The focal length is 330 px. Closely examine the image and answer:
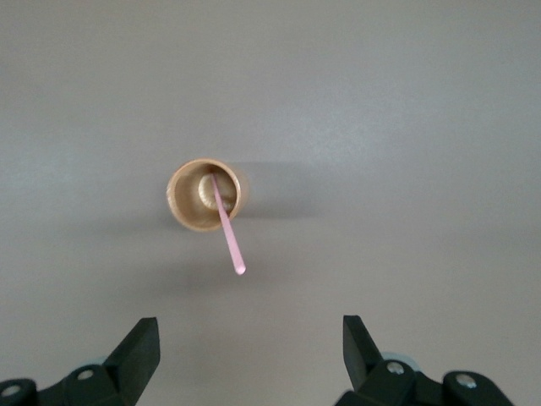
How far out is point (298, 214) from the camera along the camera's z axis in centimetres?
48.6

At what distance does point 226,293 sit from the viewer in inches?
19.74

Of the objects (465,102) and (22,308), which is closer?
(465,102)

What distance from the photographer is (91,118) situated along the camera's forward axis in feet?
1.57

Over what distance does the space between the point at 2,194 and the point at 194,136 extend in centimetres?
30.9

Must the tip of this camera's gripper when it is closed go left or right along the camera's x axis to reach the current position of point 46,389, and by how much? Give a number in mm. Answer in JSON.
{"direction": "left", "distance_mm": 63}

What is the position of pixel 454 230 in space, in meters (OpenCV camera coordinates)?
(0.270, 0.039, 0.483)

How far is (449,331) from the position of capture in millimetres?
499

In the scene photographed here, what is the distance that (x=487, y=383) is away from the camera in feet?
0.31

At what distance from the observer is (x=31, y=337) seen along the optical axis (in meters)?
0.52

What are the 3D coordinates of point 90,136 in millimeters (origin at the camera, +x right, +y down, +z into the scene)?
(-271, -100, 481)

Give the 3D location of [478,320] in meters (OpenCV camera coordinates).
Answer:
(0.315, 0.179, 0.497)

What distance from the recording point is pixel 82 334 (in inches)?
20.18

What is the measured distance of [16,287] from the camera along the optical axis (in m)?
0.51

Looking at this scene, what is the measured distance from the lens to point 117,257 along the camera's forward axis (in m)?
0.50

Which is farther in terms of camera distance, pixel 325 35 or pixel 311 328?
pixel 311 328

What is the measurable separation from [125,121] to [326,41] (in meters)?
0.31

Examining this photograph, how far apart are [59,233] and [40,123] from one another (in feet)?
0.54

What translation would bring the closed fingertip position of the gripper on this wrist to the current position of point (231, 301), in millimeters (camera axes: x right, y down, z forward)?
(-53, 90, 339)

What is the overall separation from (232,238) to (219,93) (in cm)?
23.6

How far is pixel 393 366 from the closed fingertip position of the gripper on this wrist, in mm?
77

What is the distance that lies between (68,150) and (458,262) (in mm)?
607

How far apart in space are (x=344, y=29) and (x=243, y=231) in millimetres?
323

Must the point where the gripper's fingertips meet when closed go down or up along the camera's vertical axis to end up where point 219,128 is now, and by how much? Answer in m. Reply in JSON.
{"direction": "up", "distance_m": 0.170}

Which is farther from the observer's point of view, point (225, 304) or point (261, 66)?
point (225, 304)
